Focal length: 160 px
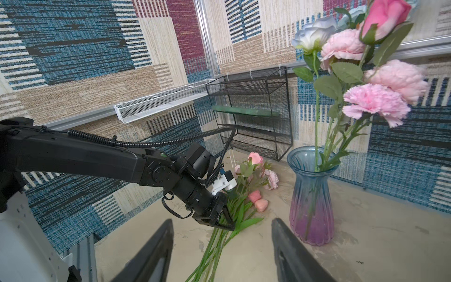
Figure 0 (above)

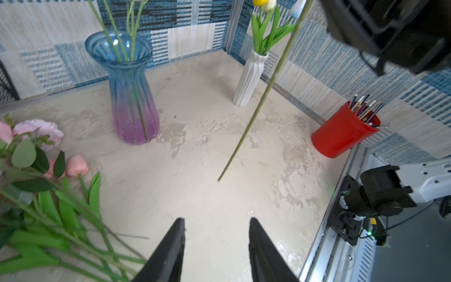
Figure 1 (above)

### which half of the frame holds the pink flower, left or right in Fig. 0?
Right

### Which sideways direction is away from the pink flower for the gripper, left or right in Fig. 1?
Right

